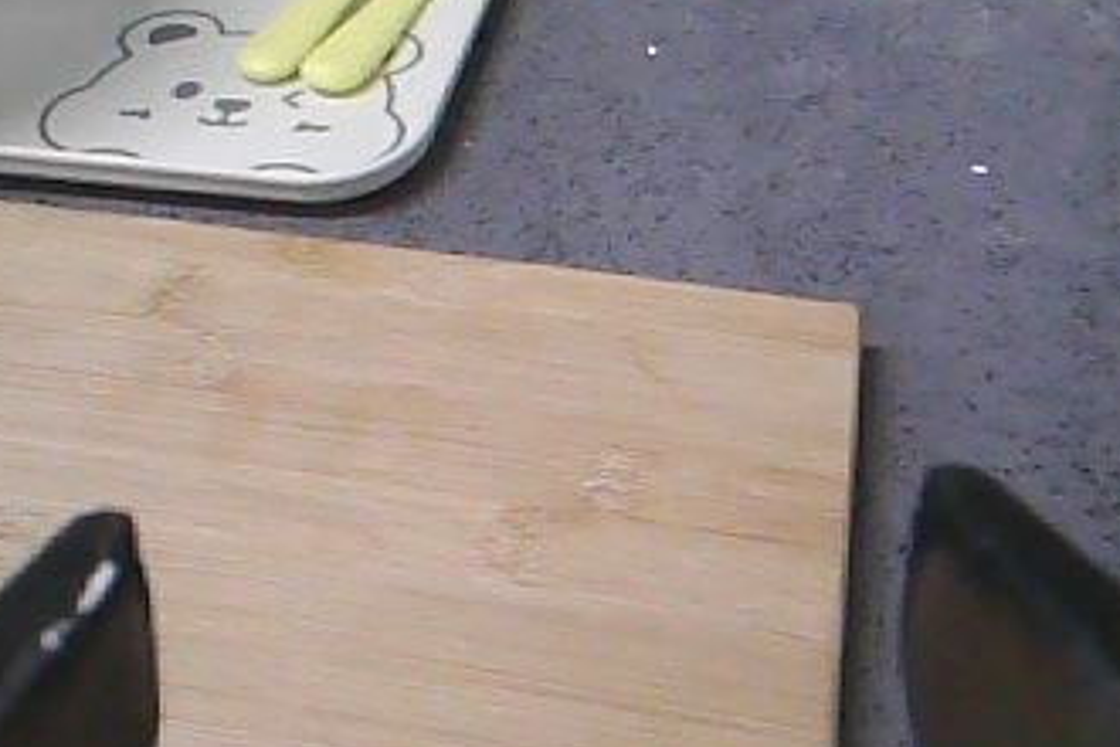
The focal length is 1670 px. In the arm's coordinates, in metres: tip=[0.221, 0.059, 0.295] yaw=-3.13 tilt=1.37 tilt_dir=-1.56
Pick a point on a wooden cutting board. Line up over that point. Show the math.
Wooden cutting board: pixel (493, 527)
Spot straight below the gripper: below the picture
Error right in the picture ≈ -0.015 m
Error up in the picture ≈ 0.178 m
Picture right, in the arm's axes = (cos(yaw), sin(yaw)) = (cos(-3.13), sin(-3.13)) = (-1.000, -0.012)
Picture up, in the arm's axes = (-sin(yaw), cos(yaw)) = (0.012, -1.000)
Move = error right × picture right + error up × picture up = -0.015 × (-1.000, -0.012) + 0.178 × (0.012, -1.000) = (0.017, -0.178) m
Goal = tip + move = (0.221, 0.059) + (0.017, -0.178) = (0.238, -0.119) m
Distance to move = √(0.017² + (-0.178)²) = 0.179 m
Lined up to begin with (within 0.02 m)? 0.179 ≥ 0.02, so no
